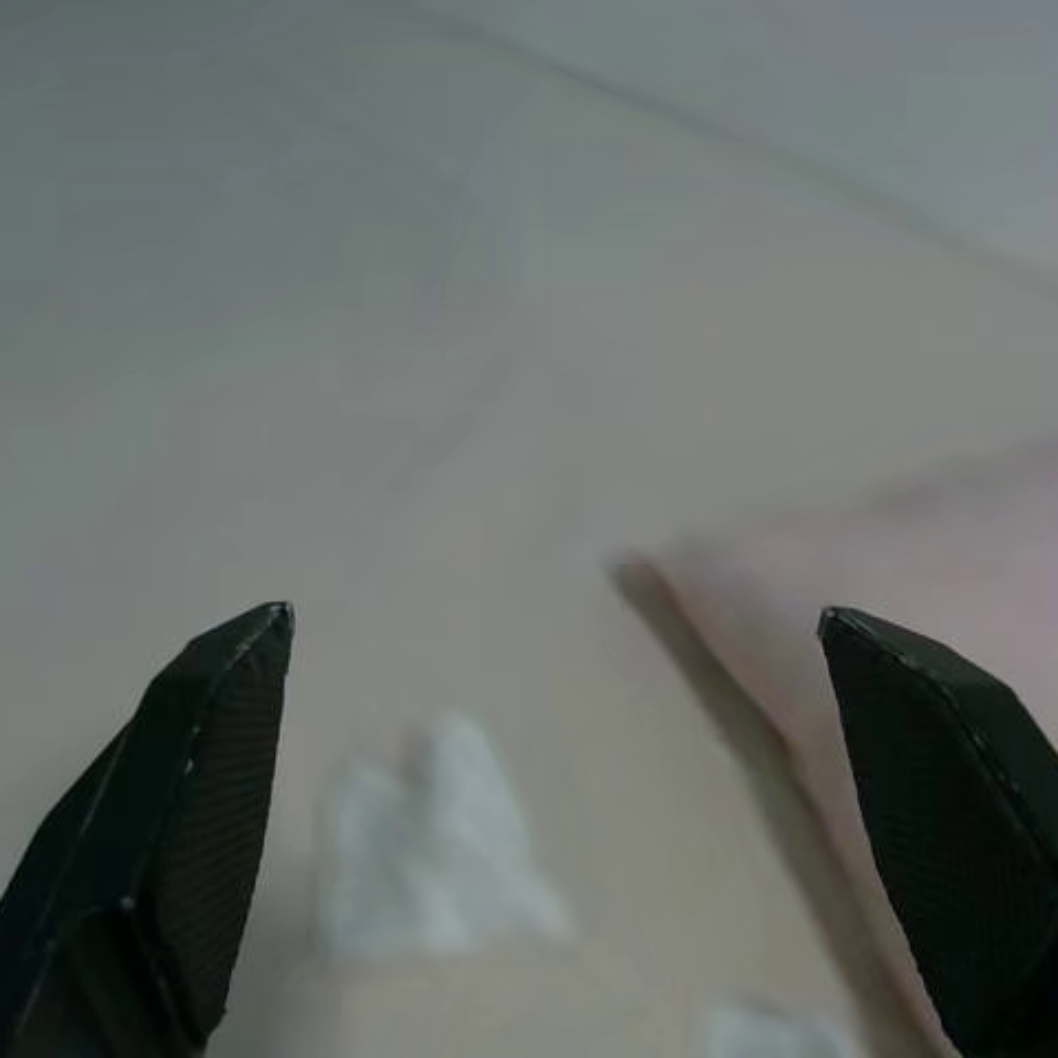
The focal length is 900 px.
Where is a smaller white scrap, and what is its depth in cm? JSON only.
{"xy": [430, 869], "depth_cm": 31.5}
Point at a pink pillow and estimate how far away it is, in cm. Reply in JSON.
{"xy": [1039, 560], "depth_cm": 31.5}
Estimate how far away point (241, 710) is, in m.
0.089
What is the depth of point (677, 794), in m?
0.358
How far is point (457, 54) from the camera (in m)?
0.854
